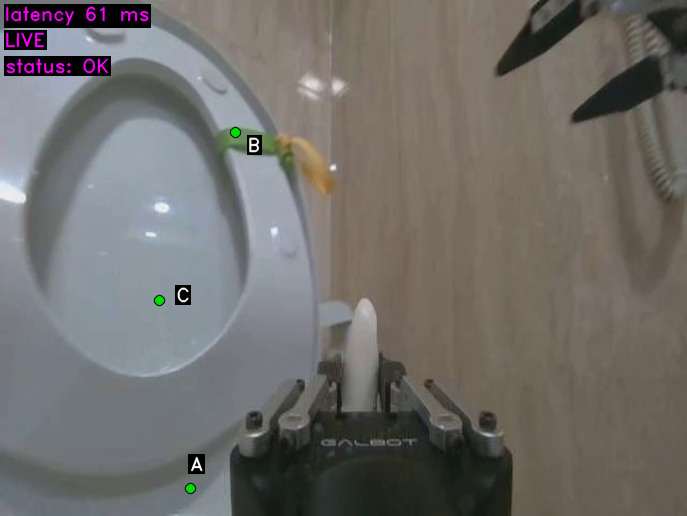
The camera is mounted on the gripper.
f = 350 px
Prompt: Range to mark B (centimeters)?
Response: 47.1 centimetres

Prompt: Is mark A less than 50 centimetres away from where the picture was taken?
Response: Yes

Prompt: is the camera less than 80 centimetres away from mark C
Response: Yes

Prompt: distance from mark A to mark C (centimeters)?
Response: 15.9 centimetres

